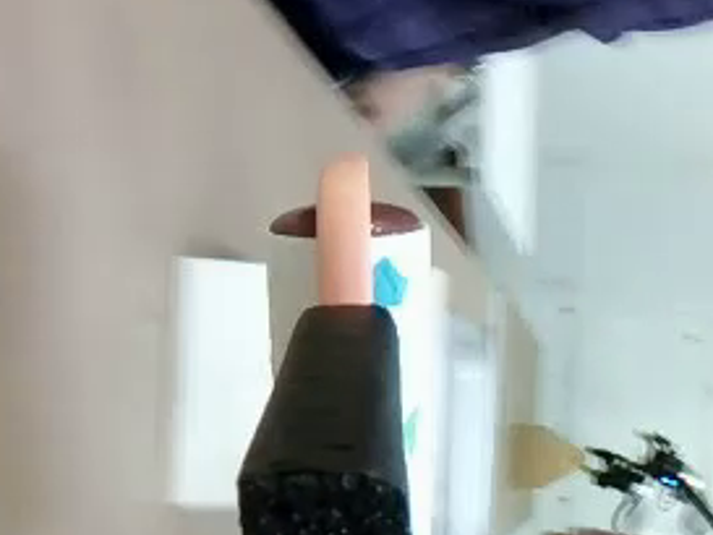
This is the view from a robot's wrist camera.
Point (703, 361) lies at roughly three hundred sixty-nine centimetres from the camera.
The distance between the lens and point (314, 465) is nine centimetres.
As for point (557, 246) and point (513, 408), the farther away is point (557, 246).
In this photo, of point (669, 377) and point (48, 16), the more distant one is point (669, 377).
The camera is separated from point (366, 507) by nine centimetres.
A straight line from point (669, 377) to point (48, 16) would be three hundred seventy-three centimetres long.
